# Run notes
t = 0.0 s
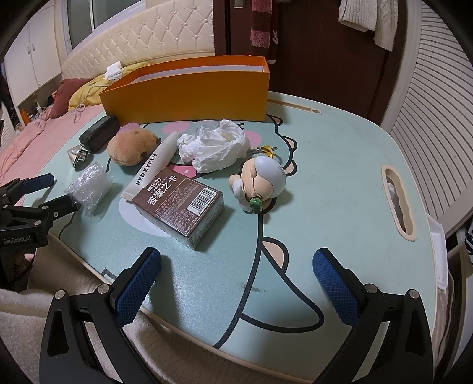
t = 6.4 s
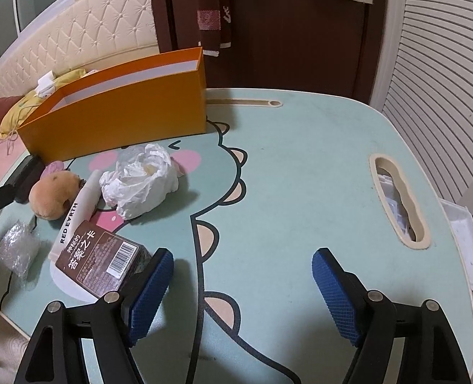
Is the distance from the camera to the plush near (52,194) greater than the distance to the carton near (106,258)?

Yes.

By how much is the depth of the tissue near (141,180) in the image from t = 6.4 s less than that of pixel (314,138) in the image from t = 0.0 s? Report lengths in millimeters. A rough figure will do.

61

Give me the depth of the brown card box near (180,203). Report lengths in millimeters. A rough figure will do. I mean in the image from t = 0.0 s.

116

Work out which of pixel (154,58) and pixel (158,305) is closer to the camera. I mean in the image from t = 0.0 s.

pixel (158,305)

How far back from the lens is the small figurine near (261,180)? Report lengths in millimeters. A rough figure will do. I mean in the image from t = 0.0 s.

120

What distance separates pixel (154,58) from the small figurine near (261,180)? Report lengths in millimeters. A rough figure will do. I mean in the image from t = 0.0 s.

1079

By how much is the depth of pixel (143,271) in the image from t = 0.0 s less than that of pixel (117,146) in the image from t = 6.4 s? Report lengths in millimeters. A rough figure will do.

124

